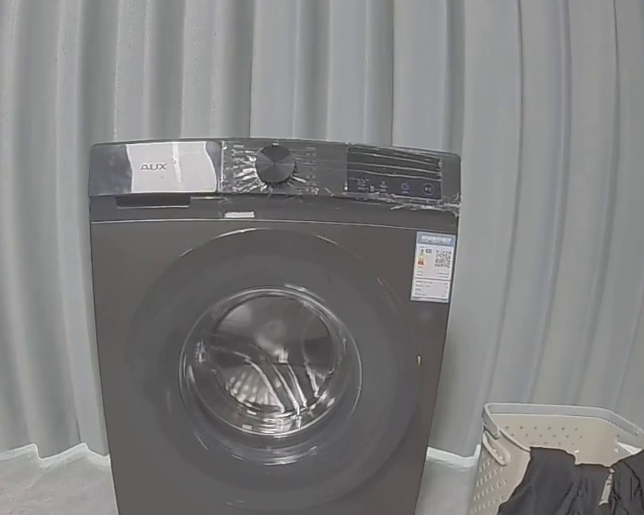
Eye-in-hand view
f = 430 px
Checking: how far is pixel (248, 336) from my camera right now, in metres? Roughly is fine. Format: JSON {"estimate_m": 0.69}
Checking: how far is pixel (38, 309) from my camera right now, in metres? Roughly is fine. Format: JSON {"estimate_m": 1.11}
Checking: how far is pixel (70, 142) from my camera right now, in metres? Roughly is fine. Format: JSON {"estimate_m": 1.10}
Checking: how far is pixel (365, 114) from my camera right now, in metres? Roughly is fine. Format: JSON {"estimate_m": 1.19}
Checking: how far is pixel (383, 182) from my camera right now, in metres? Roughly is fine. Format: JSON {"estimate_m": 0.68}
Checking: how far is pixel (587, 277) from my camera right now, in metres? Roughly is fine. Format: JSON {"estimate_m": 1.35}
